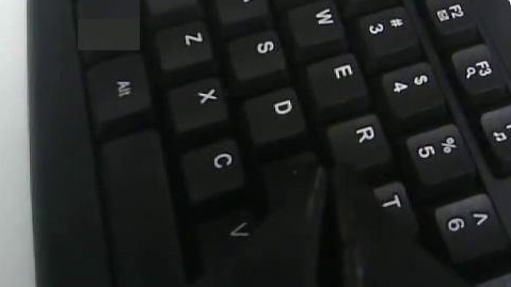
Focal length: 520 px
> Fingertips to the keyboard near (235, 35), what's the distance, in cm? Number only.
6.2
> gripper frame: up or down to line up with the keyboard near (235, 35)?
up
